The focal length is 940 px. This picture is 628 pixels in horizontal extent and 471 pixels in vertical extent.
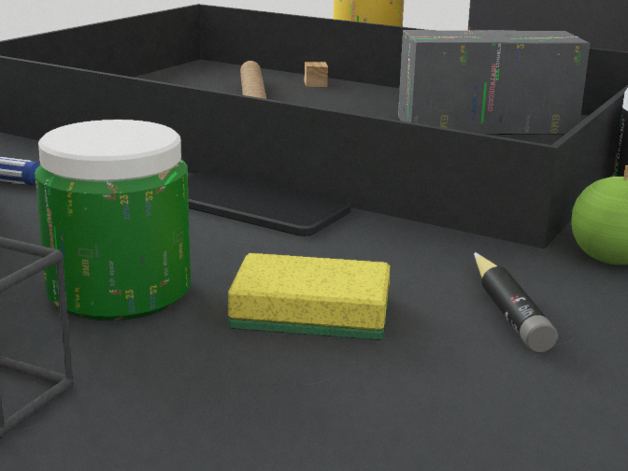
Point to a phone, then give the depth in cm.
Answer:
[264, 203], 72.8 cm

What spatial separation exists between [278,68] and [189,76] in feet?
0.384

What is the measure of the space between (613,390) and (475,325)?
3.71 inches

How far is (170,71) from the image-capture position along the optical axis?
3.905 ft

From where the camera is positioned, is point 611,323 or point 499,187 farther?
point 499,187

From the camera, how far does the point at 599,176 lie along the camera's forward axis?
0.790 meters

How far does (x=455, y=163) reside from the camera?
690 mm

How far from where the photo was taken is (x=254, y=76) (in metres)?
1.058

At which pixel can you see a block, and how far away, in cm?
[316, 74], 112.4 cm

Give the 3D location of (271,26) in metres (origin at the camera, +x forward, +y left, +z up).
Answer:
(1.194, 0.054, 0.264)

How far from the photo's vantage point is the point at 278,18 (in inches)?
46.65

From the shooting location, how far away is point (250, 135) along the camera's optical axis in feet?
2.543

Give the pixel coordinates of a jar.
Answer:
(115, 217)

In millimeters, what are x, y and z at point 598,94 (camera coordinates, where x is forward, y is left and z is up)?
(1015, -306, 151)

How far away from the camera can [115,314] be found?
0.549 metres

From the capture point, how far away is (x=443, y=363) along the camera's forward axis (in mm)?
519

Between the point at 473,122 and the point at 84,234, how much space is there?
51.3cm

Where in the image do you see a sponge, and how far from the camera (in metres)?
(310, 296), 0.538 metres

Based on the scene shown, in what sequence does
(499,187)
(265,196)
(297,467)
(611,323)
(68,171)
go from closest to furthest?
(297,467) < (68,171) < (611,323) < (499,187) < (265,196)

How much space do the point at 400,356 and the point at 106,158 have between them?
19.6 centimetres
